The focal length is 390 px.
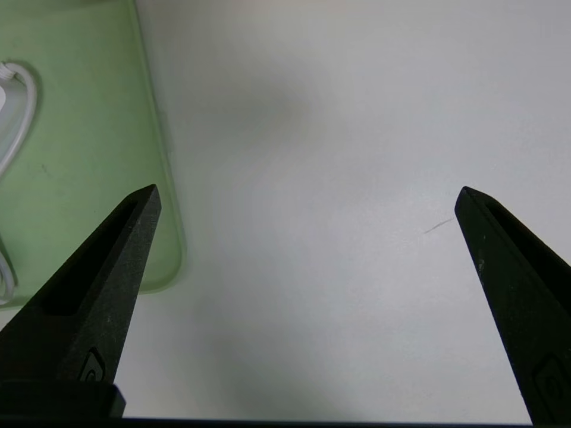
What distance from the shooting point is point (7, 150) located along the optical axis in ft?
1.018

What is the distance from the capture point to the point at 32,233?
32.2 centimetres

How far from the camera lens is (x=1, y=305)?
33.7cm

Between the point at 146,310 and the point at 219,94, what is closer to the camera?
the point at 219,94

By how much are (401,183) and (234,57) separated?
0.520 ft

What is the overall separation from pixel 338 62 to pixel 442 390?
0.281m

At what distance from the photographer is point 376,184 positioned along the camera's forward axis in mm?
300

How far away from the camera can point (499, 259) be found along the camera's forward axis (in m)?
0.094

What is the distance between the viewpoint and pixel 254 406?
0.342 metres

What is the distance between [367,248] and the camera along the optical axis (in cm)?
30.9

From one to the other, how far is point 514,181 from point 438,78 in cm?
9.6

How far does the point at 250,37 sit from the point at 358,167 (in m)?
0.126

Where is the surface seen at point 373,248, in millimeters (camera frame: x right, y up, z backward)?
(70, -27, -309)

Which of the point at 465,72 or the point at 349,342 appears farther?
the point at 349,342

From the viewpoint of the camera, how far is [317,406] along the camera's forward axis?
1.109 ft

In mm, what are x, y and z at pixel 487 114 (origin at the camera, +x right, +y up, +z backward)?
(147, 73, -286)

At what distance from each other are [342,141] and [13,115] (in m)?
0.265

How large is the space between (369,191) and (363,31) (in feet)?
0.385

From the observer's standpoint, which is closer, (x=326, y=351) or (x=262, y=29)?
(x=262, y=29)

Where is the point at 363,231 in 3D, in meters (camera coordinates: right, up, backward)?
(0.061, -0.014, -0.307)

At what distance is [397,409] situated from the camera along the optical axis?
0.334 m
